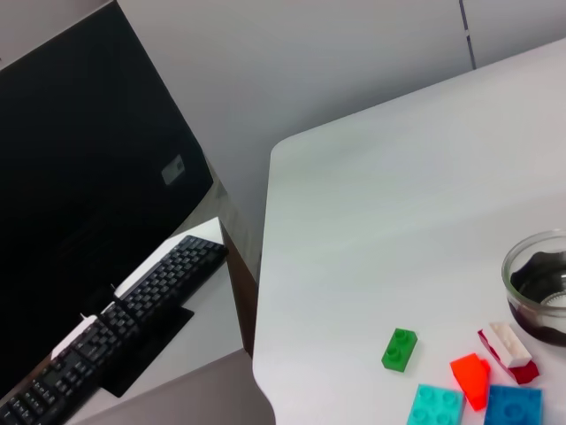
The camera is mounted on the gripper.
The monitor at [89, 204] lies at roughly 0.774 meters from the camera.
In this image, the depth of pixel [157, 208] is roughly 0.879 meters.
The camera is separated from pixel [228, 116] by 0.770 meters.
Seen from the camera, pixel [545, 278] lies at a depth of 0.398 meters.
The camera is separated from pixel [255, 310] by 0.969 meters.
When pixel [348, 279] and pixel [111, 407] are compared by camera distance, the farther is pixel [111, 407].
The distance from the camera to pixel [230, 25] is 0.691 meters.
